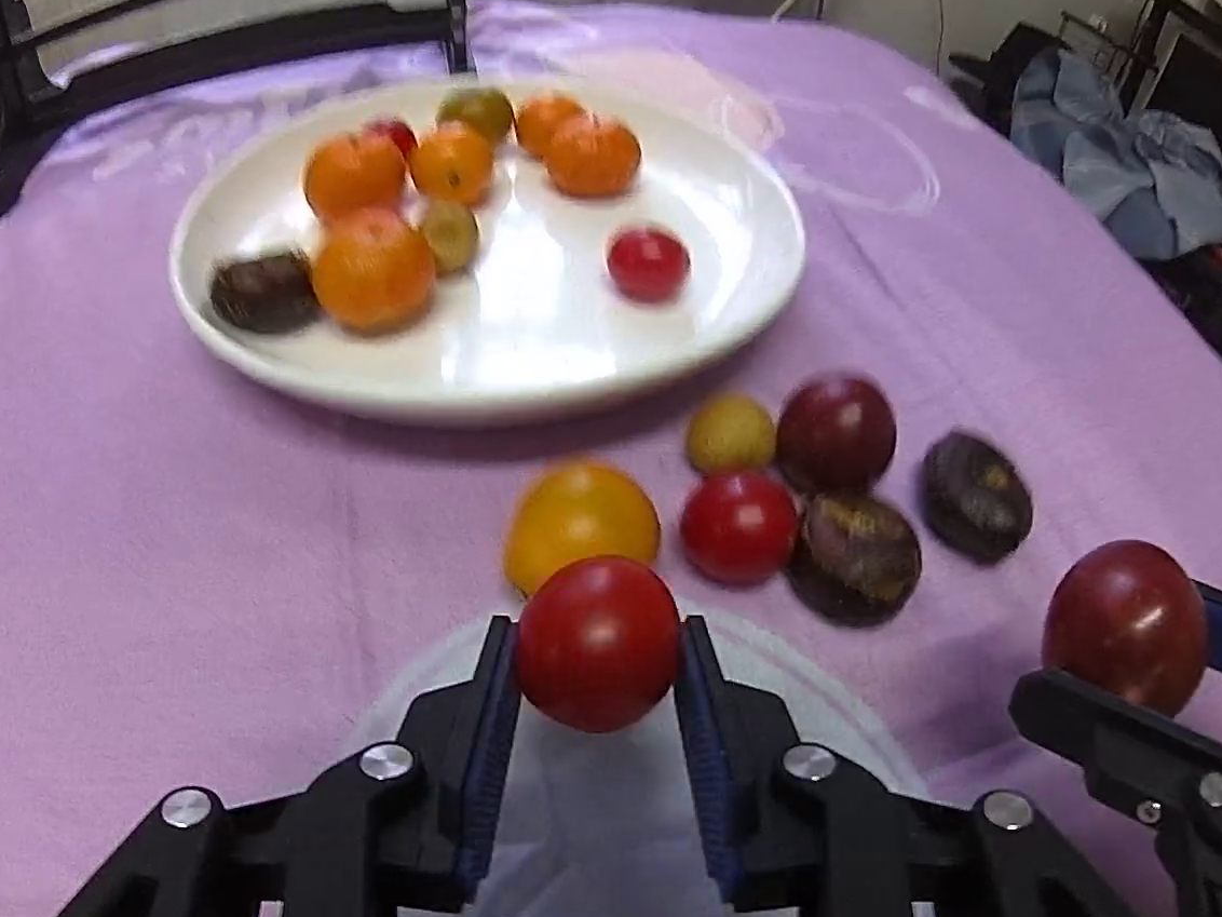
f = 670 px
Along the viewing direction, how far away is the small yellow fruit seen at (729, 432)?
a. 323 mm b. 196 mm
b. 196 mm

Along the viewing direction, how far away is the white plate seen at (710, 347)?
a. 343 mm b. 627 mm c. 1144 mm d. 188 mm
d. 188 mm

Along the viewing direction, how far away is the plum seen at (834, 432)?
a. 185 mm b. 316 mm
a. 185 mm

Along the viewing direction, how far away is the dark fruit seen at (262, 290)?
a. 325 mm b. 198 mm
b. 198 mm

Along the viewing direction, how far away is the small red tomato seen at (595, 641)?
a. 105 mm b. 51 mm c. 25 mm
a. 105 mm

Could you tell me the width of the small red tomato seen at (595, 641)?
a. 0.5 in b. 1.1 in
b. 1.1 in

